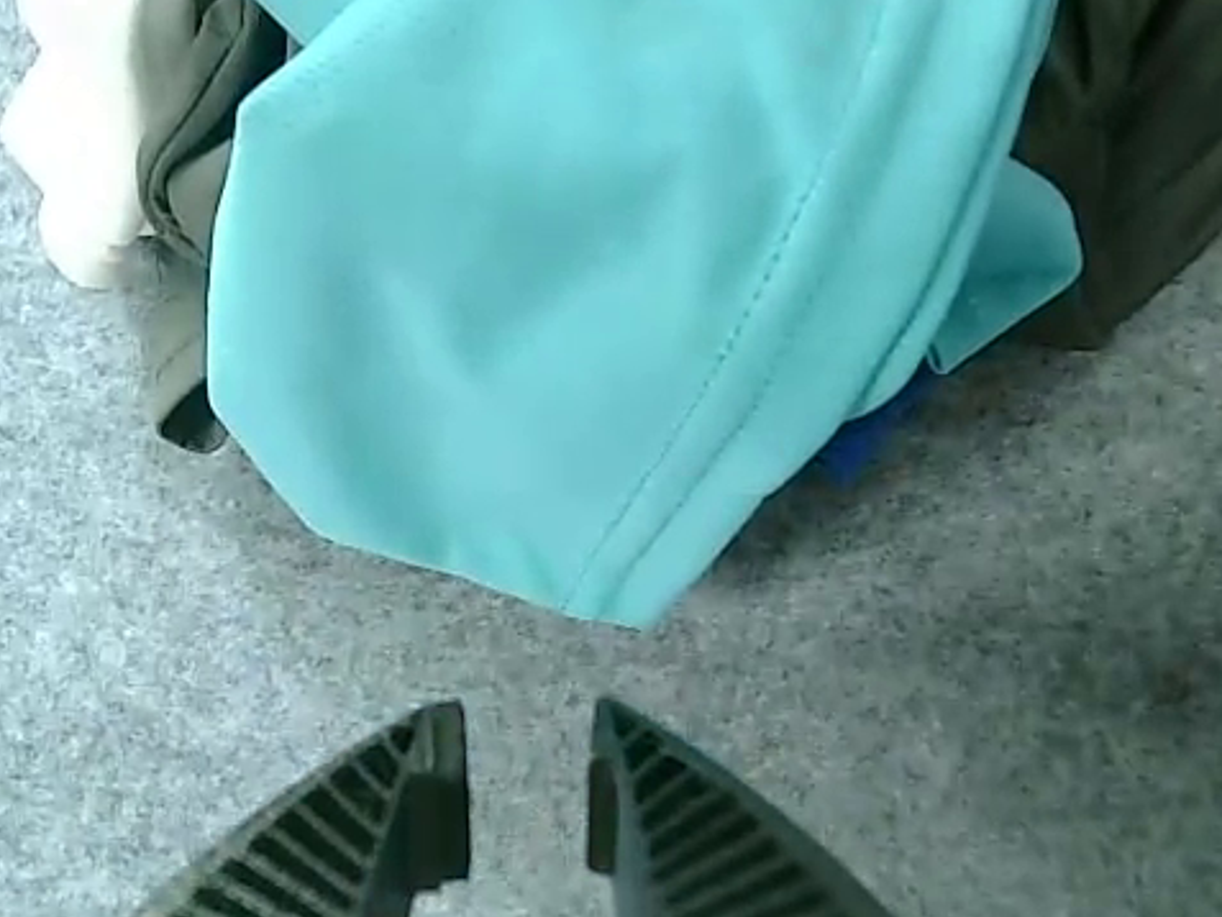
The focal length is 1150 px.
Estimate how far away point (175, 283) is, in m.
0.273
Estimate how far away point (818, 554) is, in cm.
26.0
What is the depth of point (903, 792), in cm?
24.4
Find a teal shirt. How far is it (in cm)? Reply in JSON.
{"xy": [603, 211], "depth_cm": 14.5}
